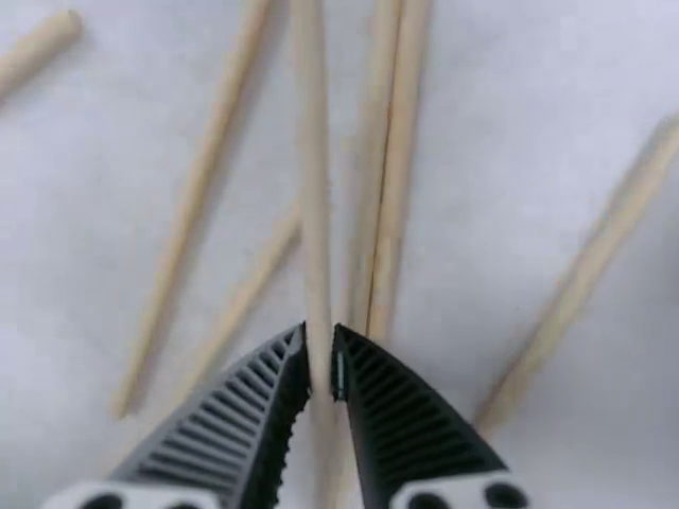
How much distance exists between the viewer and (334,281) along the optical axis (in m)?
0.129

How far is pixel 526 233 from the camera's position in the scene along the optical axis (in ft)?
0.397

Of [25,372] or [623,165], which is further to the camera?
[25,372]

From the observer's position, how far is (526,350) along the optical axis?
0.440 feet

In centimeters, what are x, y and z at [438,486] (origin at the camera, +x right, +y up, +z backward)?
(1.6, -3.7, -7.7)

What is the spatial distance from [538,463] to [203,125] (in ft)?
0.457

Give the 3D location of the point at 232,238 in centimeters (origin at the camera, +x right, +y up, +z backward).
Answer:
(-2.8, 0.5, -12.5)

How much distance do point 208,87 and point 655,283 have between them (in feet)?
0.399

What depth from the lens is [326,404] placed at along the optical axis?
0.437 ft

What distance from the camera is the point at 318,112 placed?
0.366 feet

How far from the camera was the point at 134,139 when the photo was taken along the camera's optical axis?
117 mm

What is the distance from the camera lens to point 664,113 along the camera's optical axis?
0.109 meters

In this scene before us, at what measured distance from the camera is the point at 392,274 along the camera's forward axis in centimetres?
12.7

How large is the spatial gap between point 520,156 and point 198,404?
0.091 m

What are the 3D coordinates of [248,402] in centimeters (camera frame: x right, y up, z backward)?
(-1.9, -3.0, -9.8)

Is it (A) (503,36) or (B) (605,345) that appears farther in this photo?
(B) (605,345)

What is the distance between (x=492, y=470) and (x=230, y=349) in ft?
0.266

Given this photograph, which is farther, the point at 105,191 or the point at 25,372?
the point at 25,372

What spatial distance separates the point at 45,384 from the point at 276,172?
0.326 ft

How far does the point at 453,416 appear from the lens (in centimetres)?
9.5

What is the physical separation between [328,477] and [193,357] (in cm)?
6.0
